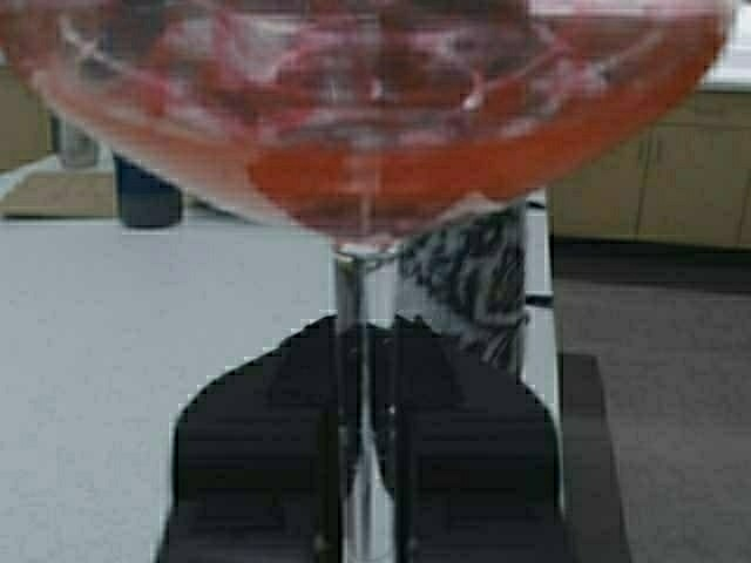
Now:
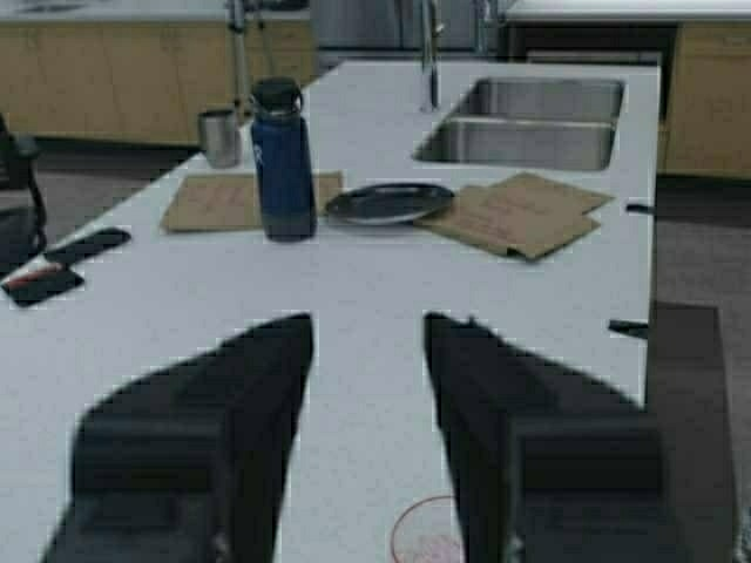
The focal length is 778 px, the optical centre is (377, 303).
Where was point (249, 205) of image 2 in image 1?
[103, 196]
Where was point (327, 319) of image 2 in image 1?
[190, 293]
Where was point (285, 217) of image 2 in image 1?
[144, 197]
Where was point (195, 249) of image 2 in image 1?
[34, 233]
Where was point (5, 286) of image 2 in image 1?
out of view
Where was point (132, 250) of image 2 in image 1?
out of view
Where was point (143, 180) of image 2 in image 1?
out of view
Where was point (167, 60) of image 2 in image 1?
[28, 110]
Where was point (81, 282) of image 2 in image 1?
out of view
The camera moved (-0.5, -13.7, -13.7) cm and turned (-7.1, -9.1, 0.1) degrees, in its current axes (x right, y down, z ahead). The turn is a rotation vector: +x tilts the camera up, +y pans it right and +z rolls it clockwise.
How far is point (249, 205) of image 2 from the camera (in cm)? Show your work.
Match in image 1: (103, 196)
Lens distortion: small
Without the rotation = (103, 196) rotated by (7.1, 9.1, -0.1) degrees = (231, 102)
Shift in y = 102 - 205 = -103 px
Pixels from centre = 102 - 303 = -201 px
Depth = (focal length × move down - pixels from centre × move ahead) / shift = (778 × (-13.7) - (-201) × (-13.7)) / (-103) = (-10658.6 - 2753.7) / (-103) = -13412.3 / (-103) = 130.2 cm
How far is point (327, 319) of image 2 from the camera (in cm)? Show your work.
Match in image 1: (190, 293)
Lens distortion: small
Without the rotation = (190, 293) rotated by (7.1, 9.1, -0.1) degrees = (316, 197)
Shift in y = 197 - 319 = -122 px
Pixels from centre = 197 - 303 = -106 px
Depth = (focal length × move down - pixels from centre × move ahead) / shift = (778 × (-13.7) - (-106) × (-13.7)) / (-122) = (-10658.6 - 1452.2) / (-122) = -12110.8 / (-122) = 99.3 cm
